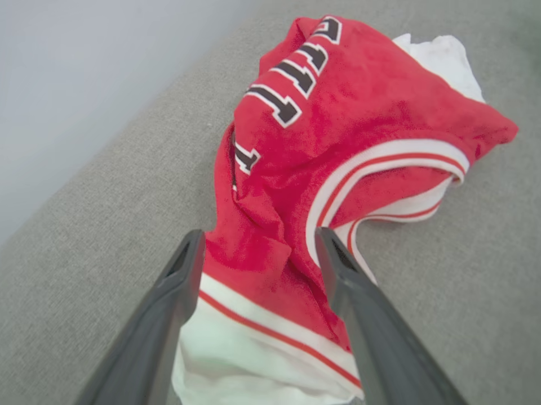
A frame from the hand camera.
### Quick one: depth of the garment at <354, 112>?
It's about 6.8 in away.

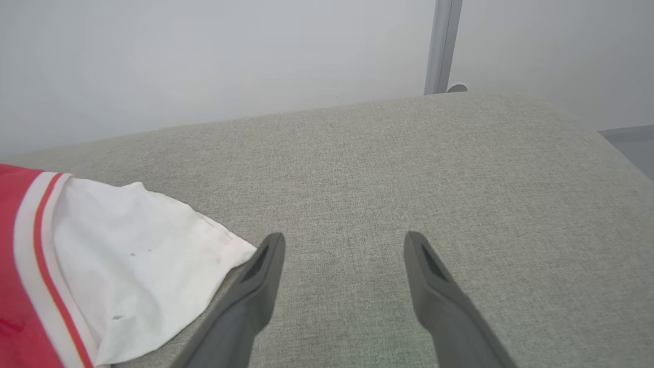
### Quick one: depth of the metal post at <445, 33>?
It's about 18.5 in away.

